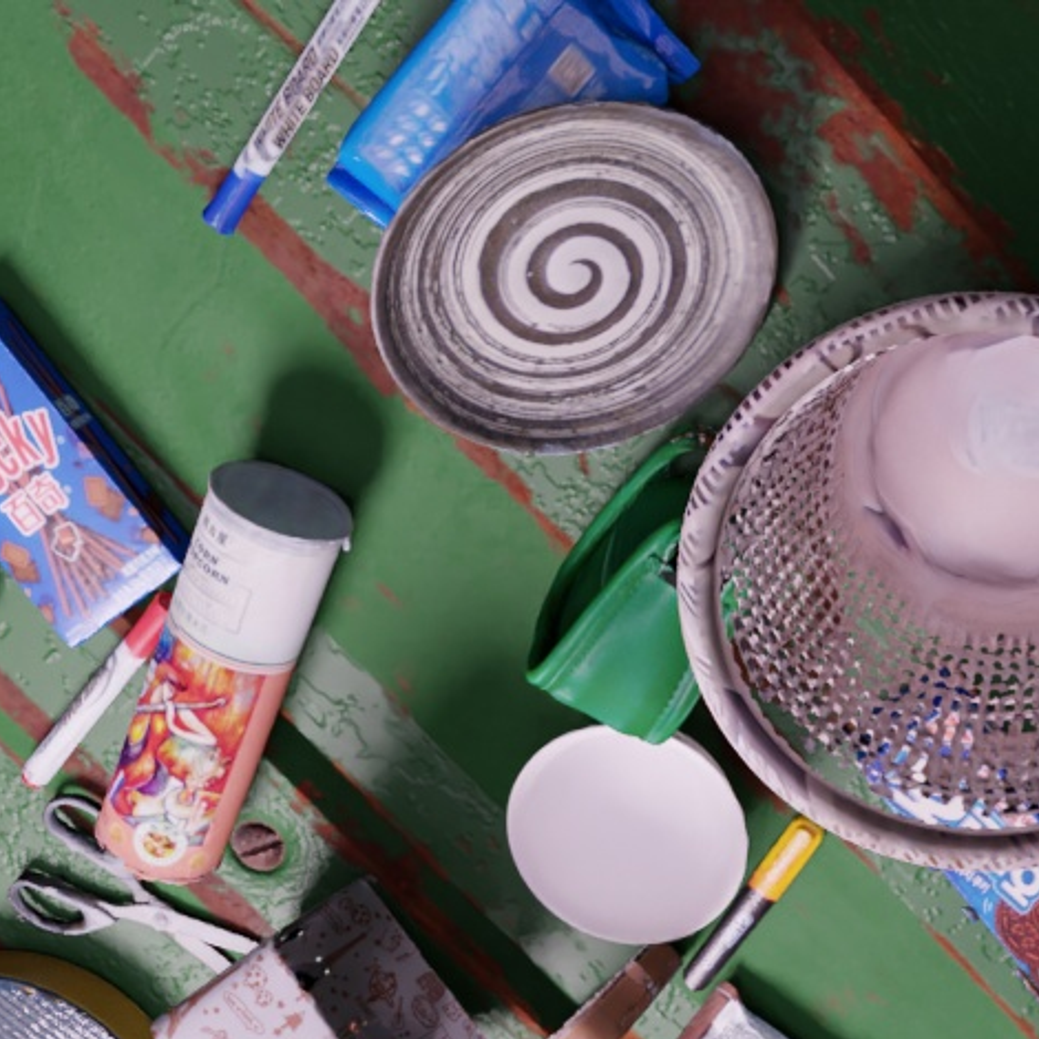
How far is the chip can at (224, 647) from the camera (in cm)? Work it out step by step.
Opposite edges: (294, 470), (157, 880)
Actual span across the view ≈ 21.6 cm
Span in the image = √((294 − 157)² + (880 − 470)²) = 432 px
Focal length ≈ 2030 px
Distance from the camera = focal length × actual span ÷ span in the image = 2030 × 21.6 ÷ 432 = 101.5 cm
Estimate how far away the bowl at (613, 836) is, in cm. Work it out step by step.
Opposite edges: (506, 836), (748, 836)
Actual span across the view ≈ 11.9 cm
Span in the image = 748 − 506 = 242 px
Distance from the camera = focal length × actual span ÷ span in the image = 2030 × 11.9 ÷ 242 = 99.8 cm
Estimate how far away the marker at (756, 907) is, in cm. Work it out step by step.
Opposite edges: (813, 823), (686, 989)
Actual span across the view ≈ 10.7 cm
Span in the image = √((813 − 686)² + (989 − 823)²) = 209 px
Distance from the camera = focal length × actual span ÷ span in the image = 2030 × 10.7 ÷ 209 = 103.9 cm
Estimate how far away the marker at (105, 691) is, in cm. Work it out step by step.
Opposite edges: (170, 601), (26, 785)
Actual span across the view ≈ 12.3 cm
Span in the image = √((170 − 26)² + (785 − 601)²) = 234 px
Distance from the camera = focal length × actual span ÷ span in the image = 2030 × 12.3 ÷ 234 = 106.7 cm
